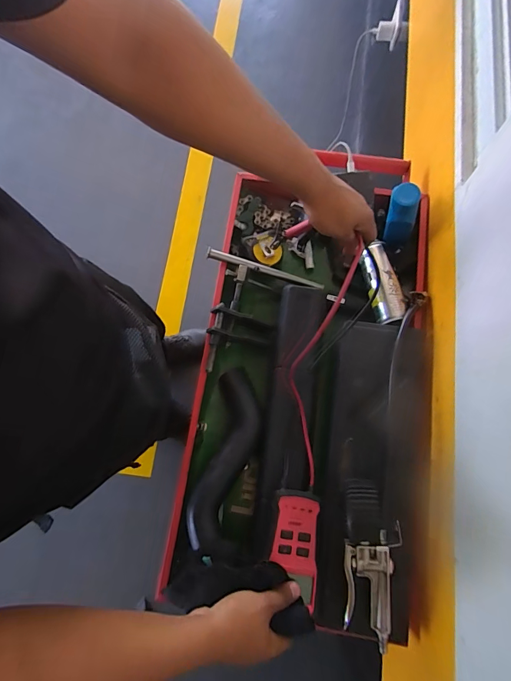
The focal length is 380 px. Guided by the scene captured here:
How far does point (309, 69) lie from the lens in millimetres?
1800

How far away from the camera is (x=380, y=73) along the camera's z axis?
1478 millimetres

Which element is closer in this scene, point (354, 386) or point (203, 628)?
point (203, 628)

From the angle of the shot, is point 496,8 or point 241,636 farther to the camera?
point 496,8

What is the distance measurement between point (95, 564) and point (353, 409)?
0.76 metres

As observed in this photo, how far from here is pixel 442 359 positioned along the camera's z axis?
1.797ft

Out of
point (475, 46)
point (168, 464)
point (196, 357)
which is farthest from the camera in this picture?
point (196, 357)

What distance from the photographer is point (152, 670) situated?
1.125 ft

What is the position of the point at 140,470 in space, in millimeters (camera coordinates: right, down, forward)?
(-378, 430, 1244)

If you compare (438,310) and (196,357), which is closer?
(438,310)

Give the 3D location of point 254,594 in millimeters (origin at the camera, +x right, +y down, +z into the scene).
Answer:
(-2, 298, 441)

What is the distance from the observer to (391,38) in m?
1.09

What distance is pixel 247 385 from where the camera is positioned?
0.61m

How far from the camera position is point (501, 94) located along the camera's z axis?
53.6cm

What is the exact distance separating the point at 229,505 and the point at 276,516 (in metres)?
0.12

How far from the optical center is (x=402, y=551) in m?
0.51

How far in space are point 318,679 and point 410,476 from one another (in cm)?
93.6

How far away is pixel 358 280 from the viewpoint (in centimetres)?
65.8

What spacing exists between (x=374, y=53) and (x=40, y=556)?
195.5 cm

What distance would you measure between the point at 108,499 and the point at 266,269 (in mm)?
838

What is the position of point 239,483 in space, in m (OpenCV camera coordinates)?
(-0.026, 0.229, 0.604)

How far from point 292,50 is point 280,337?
5.967ft

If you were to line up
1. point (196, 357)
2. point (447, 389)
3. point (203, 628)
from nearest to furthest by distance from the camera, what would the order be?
point (203, 628) → point (447, 389) → point (196, 357)
